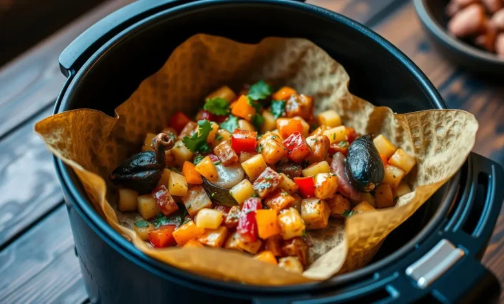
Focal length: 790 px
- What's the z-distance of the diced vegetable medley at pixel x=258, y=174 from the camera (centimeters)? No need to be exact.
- 47 centimeters
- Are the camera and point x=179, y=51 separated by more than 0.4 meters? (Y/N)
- Y
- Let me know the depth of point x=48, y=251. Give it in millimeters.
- 530 millimeters
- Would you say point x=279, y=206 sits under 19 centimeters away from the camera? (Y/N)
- N
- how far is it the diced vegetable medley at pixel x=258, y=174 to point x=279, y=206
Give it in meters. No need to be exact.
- 0.03 meters
